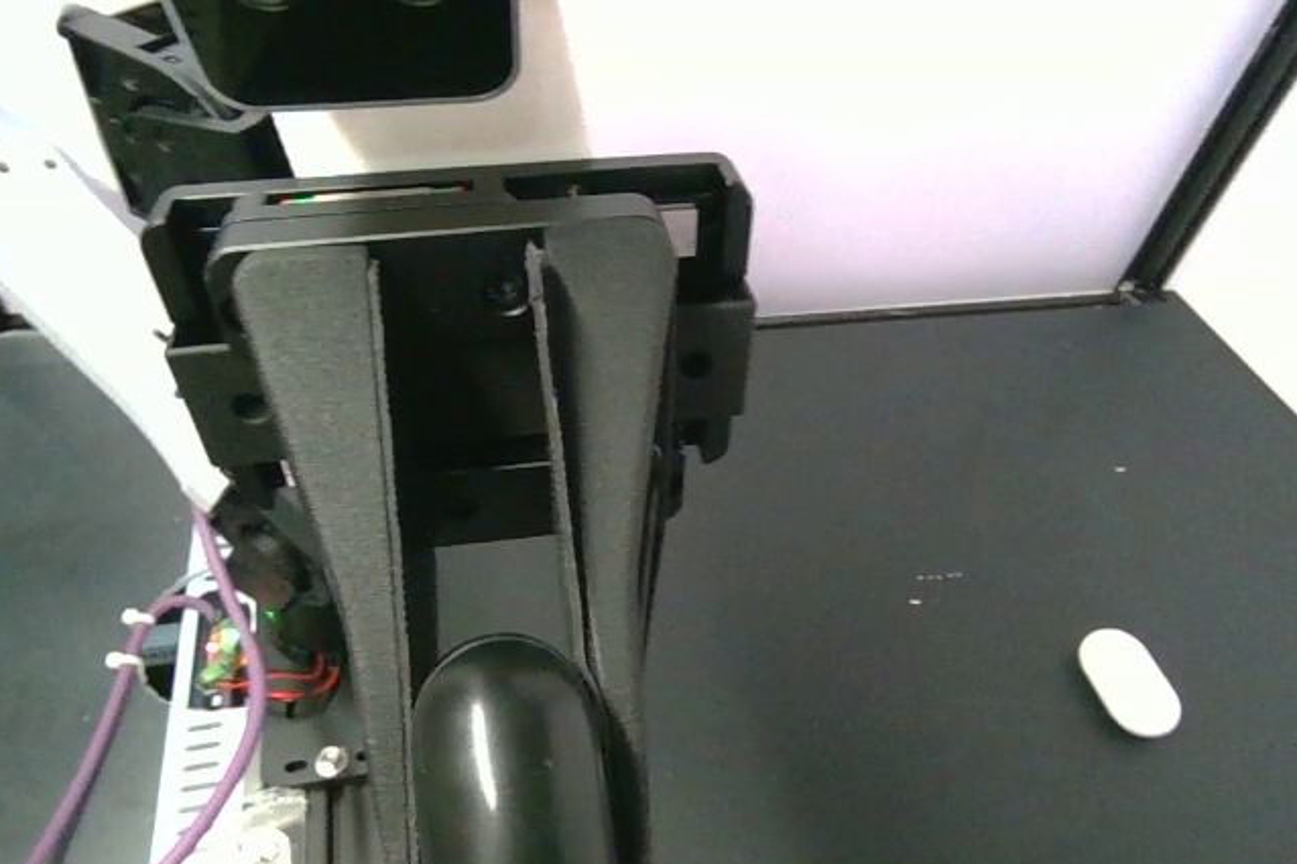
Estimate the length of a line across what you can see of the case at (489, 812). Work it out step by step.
Real size ≈ 2.3 cm
Edges: (420, 821), (610, 799)
Size in the image = √((610 - 420)² + (821 - 799)²) = 191 px
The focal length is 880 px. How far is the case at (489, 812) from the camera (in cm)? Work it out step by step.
Distance from the camera = focal length × real size / size in the image = 880 × 2.3 / 191 = 10.6 cm
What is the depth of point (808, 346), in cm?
71.6
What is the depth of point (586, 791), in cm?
10.7
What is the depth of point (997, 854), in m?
0.455
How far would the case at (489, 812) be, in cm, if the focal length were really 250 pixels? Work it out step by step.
Distance from the camera = focal length × real size / size in the image = 250 × 2.3 / 191 = 3.0 cm
